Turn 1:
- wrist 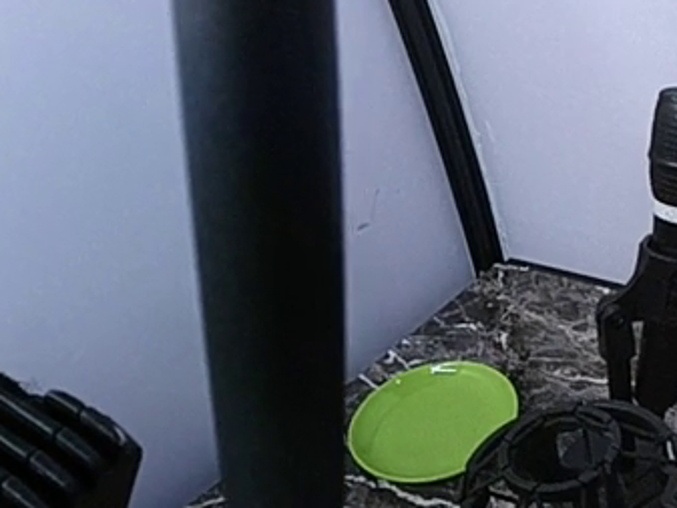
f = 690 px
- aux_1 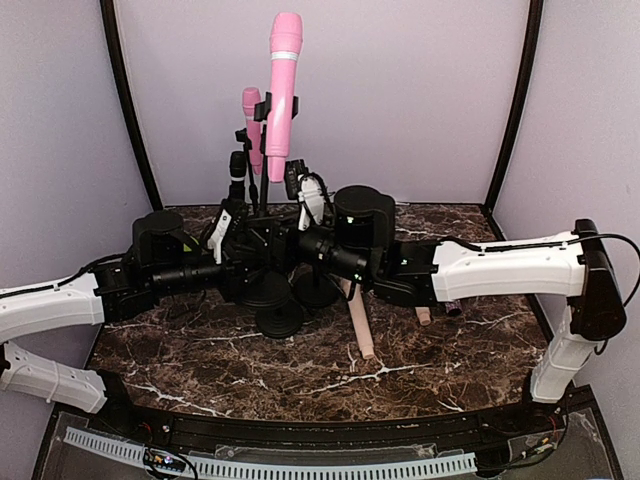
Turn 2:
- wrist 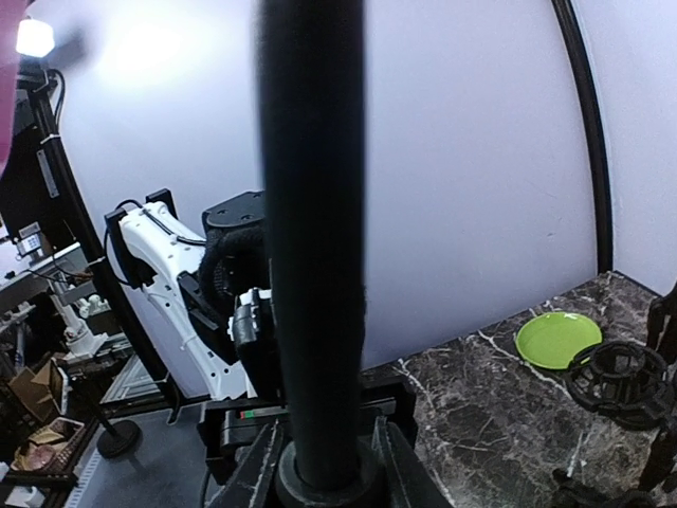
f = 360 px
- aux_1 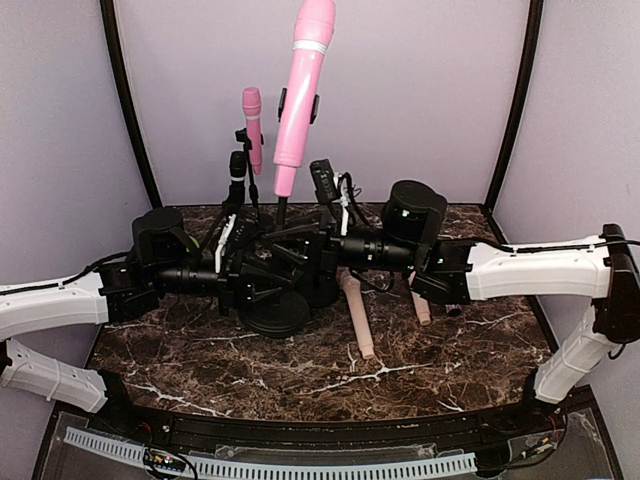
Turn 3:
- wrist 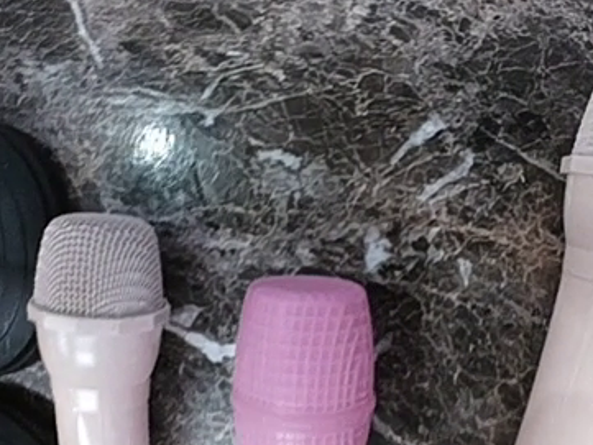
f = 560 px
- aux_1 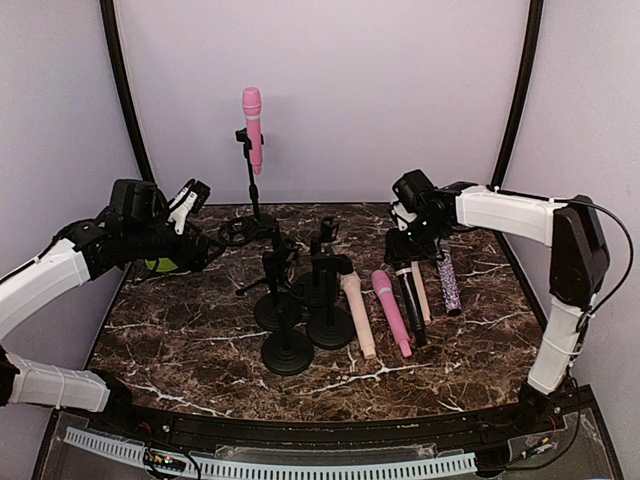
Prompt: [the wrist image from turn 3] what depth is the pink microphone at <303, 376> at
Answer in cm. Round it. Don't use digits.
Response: fifteen centimetres

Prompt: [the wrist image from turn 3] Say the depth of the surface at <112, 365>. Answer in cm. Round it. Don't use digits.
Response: seventeen centimetres

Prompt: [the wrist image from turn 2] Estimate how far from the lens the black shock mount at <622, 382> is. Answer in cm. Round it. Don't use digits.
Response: twenty-one centimetres

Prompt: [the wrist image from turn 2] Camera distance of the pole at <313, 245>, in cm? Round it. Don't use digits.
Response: four centimetres

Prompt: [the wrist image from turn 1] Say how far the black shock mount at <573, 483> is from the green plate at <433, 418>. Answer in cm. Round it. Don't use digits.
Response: thirty-six centimetres

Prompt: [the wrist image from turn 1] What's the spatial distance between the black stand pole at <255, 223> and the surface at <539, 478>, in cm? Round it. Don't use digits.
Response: twenty-five centimetres

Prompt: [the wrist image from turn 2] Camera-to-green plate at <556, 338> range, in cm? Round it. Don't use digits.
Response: fifty-two centimetres

